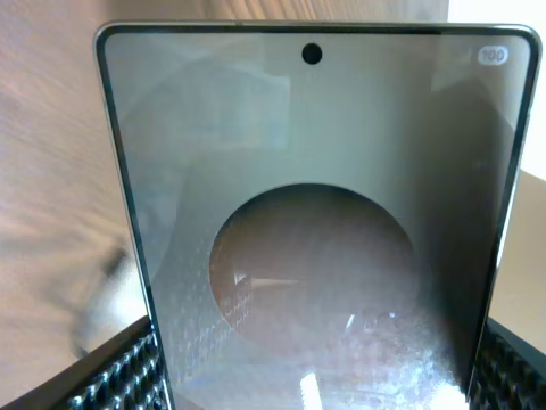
The displacement from the fingertips to the phone at (317, 138) in the end-effector frame is 0.0 cm left, 5.2 cm up and 0.1 cm forward.
